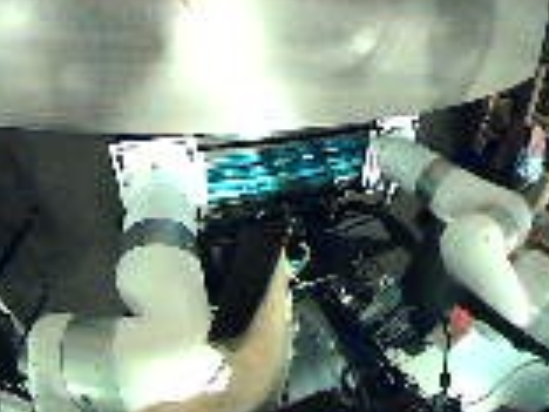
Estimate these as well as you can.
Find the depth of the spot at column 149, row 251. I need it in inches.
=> It's roughly 10.5 inches from the lens.
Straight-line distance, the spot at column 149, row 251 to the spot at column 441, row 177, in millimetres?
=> I'd say 433 millimetres.
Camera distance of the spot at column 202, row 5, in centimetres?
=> That's 18.5 centimetres.
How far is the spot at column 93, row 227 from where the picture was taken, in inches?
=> 49.4 inches, roughly.
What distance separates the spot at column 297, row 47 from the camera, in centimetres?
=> Maybe 25.8 centimetres.
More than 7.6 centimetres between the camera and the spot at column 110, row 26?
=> yes
